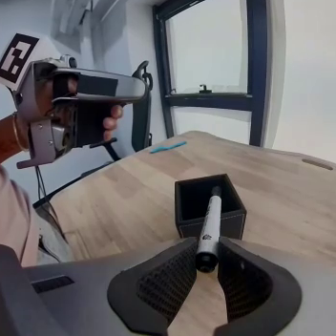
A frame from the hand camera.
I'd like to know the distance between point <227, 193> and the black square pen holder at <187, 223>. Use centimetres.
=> 8.4 centimetres
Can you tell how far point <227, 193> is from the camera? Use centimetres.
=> 20.2 centimetres
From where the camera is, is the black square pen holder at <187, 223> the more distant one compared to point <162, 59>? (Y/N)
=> N
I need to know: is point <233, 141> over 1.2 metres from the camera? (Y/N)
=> N
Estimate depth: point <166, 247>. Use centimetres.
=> 9.0 centimetres
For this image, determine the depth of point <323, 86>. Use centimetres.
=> 39.2 centimetres
